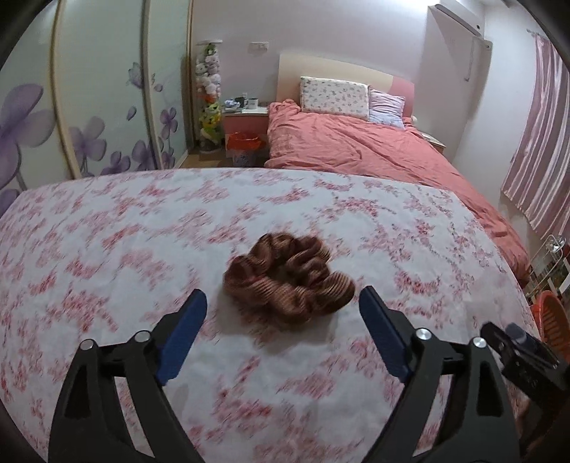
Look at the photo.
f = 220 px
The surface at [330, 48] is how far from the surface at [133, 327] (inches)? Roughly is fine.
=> 95 in.
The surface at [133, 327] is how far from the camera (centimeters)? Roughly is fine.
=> 14 cm.
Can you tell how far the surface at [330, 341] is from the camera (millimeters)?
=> 154 mm.
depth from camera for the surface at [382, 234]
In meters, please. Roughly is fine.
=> 0.25 m.
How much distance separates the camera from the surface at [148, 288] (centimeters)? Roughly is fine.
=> 17 cm.
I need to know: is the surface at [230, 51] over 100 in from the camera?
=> No.
